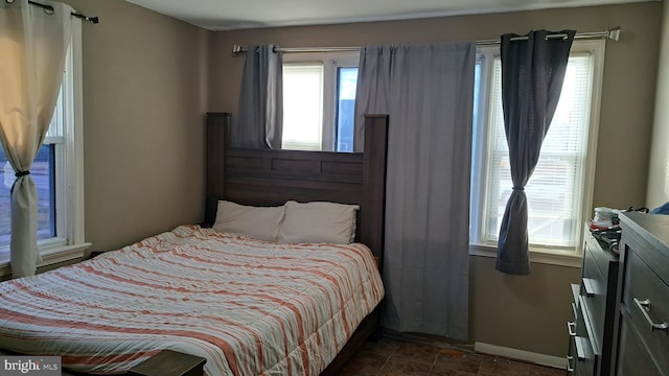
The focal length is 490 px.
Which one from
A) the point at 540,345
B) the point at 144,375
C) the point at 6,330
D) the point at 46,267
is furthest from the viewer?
the point at 540,345

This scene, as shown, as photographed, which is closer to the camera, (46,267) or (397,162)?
(46,267)

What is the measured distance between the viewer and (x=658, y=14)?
2.99 m

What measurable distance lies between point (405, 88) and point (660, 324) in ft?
9.06

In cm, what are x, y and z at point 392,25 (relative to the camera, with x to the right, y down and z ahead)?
(43, -121, 363)

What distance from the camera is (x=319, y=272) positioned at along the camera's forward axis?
9.52 feet

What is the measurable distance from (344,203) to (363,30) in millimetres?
1329

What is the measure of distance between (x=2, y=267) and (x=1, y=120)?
30.9 inches

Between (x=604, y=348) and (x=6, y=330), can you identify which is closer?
(x=604, y=348)

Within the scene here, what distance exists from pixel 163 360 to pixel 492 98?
8.96 feet

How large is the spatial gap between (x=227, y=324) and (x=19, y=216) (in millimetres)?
1408

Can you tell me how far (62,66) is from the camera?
8.99 ft

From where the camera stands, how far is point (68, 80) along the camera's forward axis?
9.55 feet

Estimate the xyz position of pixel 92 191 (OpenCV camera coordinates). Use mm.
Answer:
(-1560, 24, 3135)

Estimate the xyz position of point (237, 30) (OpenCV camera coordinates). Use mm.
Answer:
(-814, -1324, 4094)

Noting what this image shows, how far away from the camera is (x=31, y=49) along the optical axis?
2.59 m

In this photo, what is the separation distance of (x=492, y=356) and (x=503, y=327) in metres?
0.22

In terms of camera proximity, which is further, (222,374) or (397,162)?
(397,162)

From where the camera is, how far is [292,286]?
8.58ft

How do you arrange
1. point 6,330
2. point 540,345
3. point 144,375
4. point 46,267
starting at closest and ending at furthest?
point 144,375, point 6,330, point 46,267, point 540,345

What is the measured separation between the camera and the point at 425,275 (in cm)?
357

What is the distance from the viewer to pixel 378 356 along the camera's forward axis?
11.2 ft

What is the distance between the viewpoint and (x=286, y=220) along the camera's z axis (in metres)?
3.76
